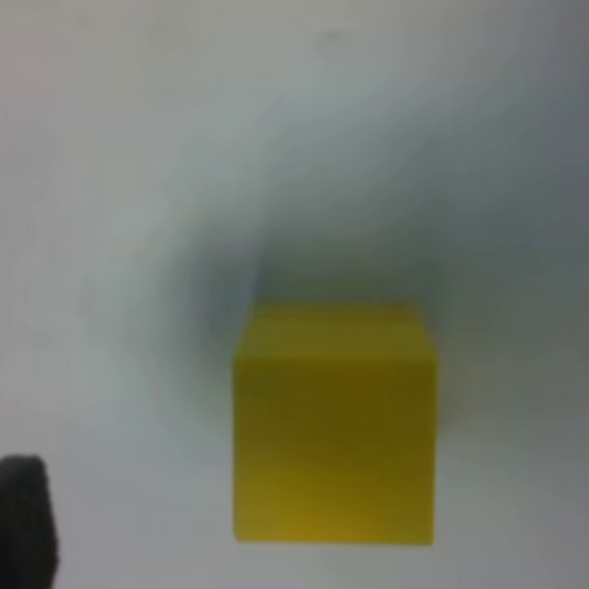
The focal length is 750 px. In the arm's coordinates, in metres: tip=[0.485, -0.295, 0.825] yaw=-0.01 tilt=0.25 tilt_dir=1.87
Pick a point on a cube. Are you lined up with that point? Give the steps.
Cube: at (335, 395)
Going straight down, the gripper lands at: (316, 424)
Offset right in the picture ≈ 0.004 m
Offset up in the picture ≈ 0.006 m
Picture right, in the arm's axes = (cos(yaw), sin(yaw)) = (cos(-0.01), sin(-0.01)) = (1.000, -0.010)
Picture up, in the arm's axes = (-sin(yaw), cos(yaw)) = (0.010, 1.000)
Move = offset right × picture right + offset up × picture up = 0.004 × (1.000, -0.010) + 0.006 × (0.010, 1.000) = (0.004, 0.006) m
Target = tip + move = (0.485, -0.295) + (0.004, 0.006) = (0.489, -0.289) m
Distance to move = √(0.004² + 0.006²) = 0.007 m
Lined up (within 0.02 m)? 0.007 < 0.02, so yes
